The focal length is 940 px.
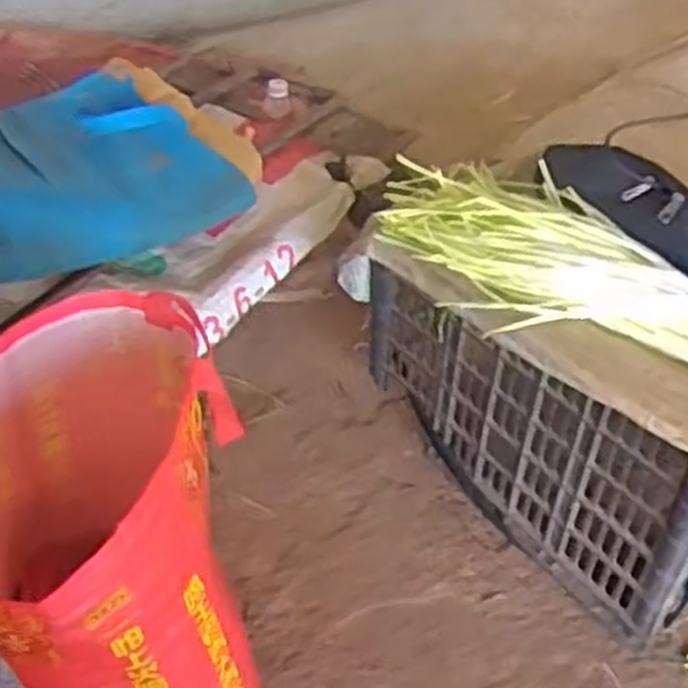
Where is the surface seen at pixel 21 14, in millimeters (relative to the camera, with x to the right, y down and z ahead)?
(-680, -693, 1999)

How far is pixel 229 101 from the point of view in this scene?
5.197 ft

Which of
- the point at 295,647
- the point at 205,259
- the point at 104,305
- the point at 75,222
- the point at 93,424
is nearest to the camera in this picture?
the point at 104,305

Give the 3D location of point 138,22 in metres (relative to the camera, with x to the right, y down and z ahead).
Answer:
(-0.444, -0.692, 2.050)

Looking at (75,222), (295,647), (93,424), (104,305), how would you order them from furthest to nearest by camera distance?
(75,222)
(295,647)
(93,424)
(104,305)

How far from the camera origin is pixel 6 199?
1086 millimetres

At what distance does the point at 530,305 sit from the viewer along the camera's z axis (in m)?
1.00

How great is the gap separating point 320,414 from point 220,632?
0.53 metres

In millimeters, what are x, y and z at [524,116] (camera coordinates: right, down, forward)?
(372, -470, 1971)

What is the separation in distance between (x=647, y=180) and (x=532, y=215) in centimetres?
14.1

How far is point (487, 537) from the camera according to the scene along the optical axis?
112.5 centimetres

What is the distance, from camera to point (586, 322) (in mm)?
978

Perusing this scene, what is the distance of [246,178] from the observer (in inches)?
49.66

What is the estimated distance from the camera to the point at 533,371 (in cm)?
99.9

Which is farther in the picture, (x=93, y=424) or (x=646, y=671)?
(x=646, y=671)

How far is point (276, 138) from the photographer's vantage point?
1.48 meters

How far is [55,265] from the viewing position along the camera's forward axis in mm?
1114

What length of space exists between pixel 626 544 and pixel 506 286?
0.993ft

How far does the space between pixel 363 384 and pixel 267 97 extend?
1.793ft

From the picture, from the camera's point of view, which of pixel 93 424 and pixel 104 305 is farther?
pixel 93 424

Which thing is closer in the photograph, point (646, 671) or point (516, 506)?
point (646, 671)

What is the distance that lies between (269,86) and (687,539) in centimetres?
101.3

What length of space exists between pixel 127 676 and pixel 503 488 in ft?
1.86
